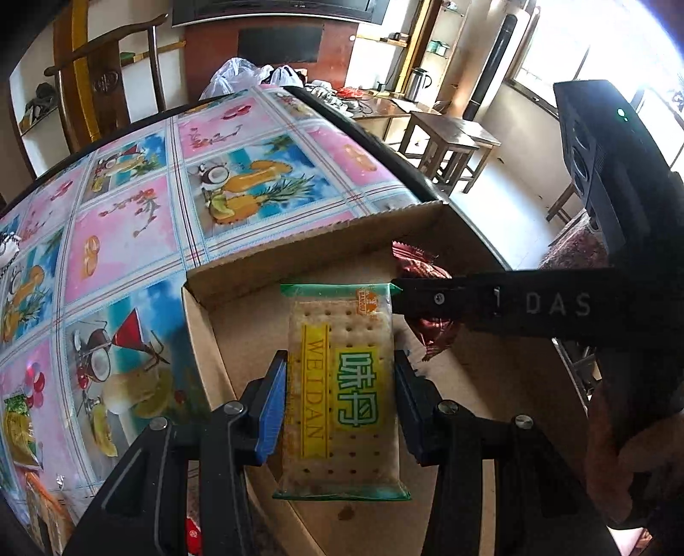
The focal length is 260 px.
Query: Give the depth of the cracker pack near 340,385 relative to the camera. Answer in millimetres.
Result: Depth: 102 mm.
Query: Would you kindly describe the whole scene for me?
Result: A black gripper is holding a clear packet of crackers with green ends above an open cardboard box, which also has a shiny red wrapper in it. The box is beside a table covered with a colourful cloth printed with fruit and drinks. Behind it is a bright room with a wooden chair, stools and white plastic bags.
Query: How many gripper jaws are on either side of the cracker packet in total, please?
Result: Two.
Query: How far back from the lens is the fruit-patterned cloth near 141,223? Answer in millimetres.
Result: Around 188 mm.
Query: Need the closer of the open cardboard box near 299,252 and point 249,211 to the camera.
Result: the open cardboard box near 299,252
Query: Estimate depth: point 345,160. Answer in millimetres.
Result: The camera is 263 mm from point 345,160.
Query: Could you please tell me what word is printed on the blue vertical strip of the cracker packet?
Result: The strip is yellow; it reads "WEIDAN".
